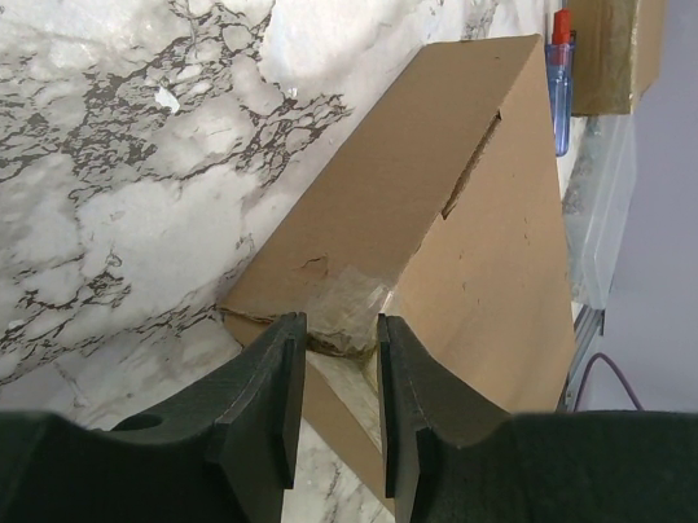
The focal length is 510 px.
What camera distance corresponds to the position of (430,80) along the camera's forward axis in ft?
0.77

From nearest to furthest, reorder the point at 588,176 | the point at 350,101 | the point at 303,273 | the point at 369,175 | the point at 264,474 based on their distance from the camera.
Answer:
the point at 264,474, the point at 303,273, the point at 369,175, the point at 350,101, the point at 588,176

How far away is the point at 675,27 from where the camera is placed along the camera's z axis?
597 mm

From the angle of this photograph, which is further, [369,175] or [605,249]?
[605,249]

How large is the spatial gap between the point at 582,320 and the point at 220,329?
0.66 m

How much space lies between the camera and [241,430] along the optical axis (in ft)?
0.24

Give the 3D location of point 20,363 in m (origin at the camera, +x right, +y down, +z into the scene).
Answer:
(-0.084, 0.026, 0.130)

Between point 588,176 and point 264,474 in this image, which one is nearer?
point 264,474

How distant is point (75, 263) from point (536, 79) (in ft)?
0.67

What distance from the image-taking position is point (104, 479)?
0.135 ft

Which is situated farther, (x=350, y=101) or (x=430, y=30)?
(x=430, y=30)

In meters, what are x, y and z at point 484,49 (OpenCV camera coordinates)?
(0.064, -0.100, 0.236)

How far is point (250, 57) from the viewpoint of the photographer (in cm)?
17.5

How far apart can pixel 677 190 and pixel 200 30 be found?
2.349 ft

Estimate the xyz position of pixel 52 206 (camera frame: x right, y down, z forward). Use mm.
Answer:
(-76, -14, 131)

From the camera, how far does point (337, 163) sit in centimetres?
21.4

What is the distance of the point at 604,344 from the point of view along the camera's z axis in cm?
84.2

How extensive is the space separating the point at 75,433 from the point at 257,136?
157 mm

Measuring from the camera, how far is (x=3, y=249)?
124 mm

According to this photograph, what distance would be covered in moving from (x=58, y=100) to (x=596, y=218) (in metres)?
0.52

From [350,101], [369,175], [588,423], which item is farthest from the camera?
[350,101]

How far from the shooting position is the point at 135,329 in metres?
0.15

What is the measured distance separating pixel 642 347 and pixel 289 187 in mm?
802
